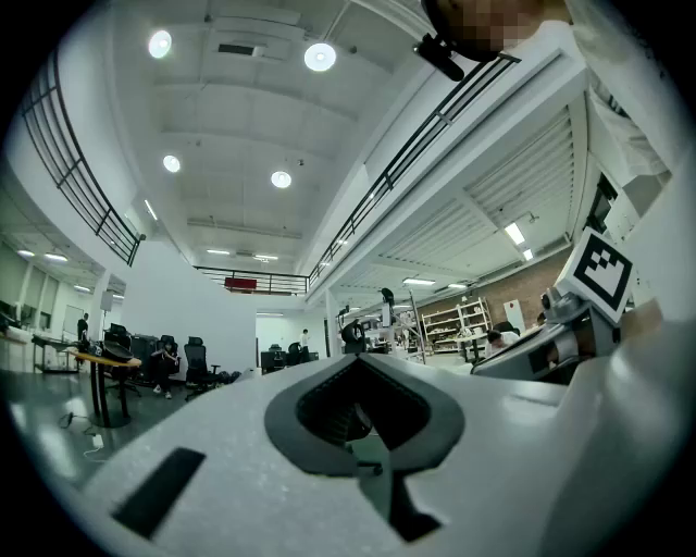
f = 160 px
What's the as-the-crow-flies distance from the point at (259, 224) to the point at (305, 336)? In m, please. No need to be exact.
4.84 metres
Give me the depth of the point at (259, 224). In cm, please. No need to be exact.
612 centimetres
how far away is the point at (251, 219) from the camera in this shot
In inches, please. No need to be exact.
228 inches
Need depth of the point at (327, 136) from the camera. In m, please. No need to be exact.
3.54 metres
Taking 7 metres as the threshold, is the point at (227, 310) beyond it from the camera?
no
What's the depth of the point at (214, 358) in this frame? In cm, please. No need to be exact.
283 centimetres
